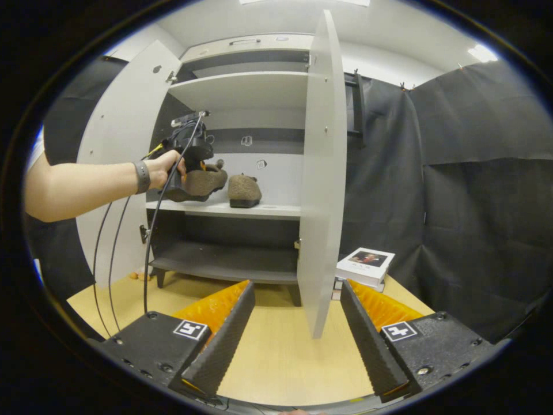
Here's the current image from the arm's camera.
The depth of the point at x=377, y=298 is 3.8 in.
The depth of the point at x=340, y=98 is 6.6 in.
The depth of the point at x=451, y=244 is 24.3 in.
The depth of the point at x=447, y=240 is 25.7 in.
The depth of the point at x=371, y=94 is 32.1 in.
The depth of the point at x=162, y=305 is 16.3 in.
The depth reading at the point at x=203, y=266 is 19.6 in.
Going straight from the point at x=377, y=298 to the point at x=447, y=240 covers 40.0 in.
